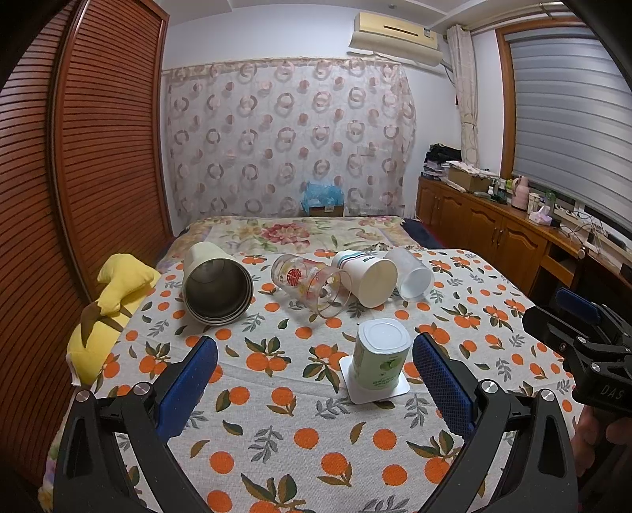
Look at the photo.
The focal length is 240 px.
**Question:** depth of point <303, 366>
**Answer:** 9.6 inches

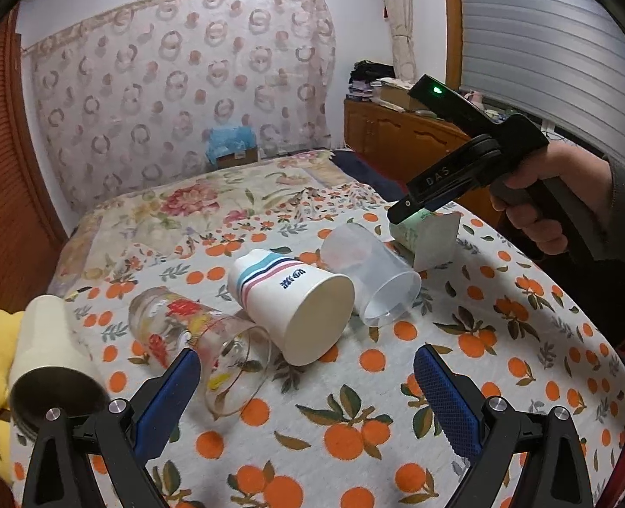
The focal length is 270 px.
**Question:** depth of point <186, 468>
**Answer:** 4.7 inches

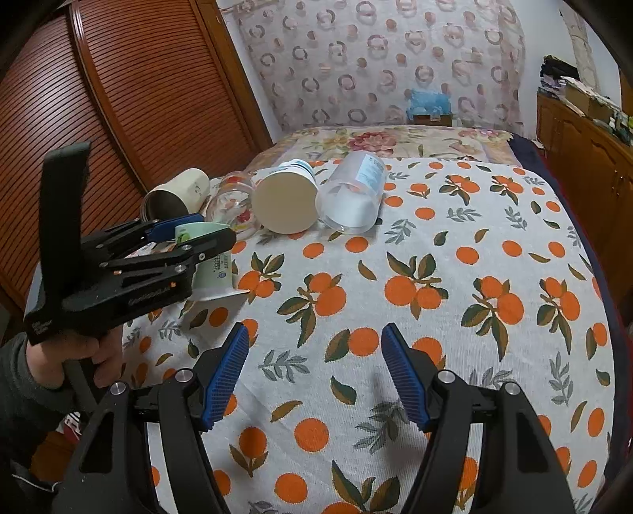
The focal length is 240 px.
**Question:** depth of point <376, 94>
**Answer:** 62.5 inches

